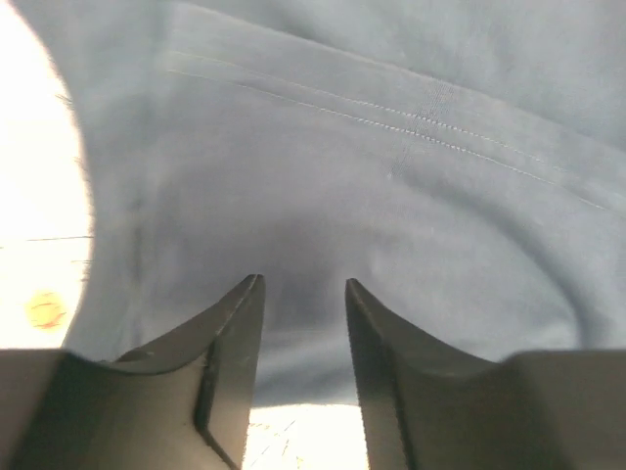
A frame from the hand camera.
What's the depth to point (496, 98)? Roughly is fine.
About 6 inches
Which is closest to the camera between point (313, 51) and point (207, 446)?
Point (207, 446)
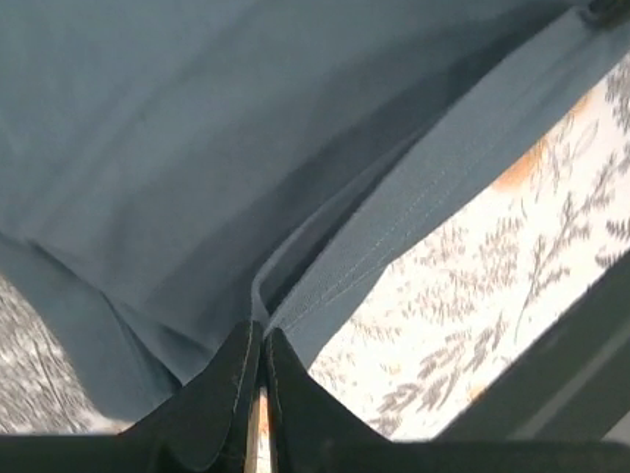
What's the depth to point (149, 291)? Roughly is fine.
About 8 inches
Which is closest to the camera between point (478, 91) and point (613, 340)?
Point (478, 91)
